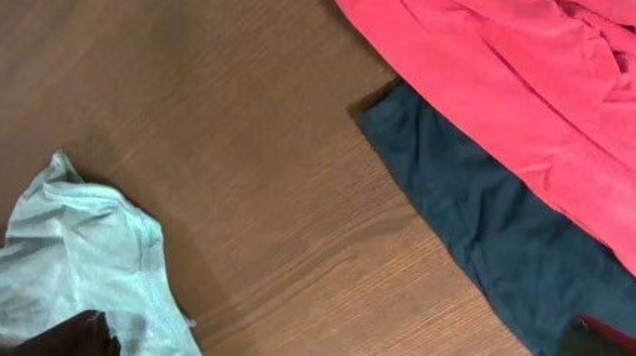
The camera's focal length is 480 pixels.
Operator: Compute the displacement from the fingertips to the salmon-pink cloth garment near 592,21 in the end-effector frame.
(a) 5.8 inches to the right, 1.2 inches down and 8.4 inches forward (b) 5.8 inches to the left, 1.2 inches up and 8.4 inches forward (c) 5.8 inches to the left, 1.2 inches down and 8.4 inches forward (d) 5.8 inches to the right, 1.2 inches up and 8.4 inches forward
Robot: d
Operator: how much further forward from the gripper tips to the navy cloth garment near 544,272
(a) 7.5 inches (b) 13.1 inches (c) 22.6 inches (d) 4.4 inches
Robot: a
Operator: Test item: indicate whether the navy cloth garment near 544,272 is located left or right of the gripper.
(a) right (b) left
Robot: a
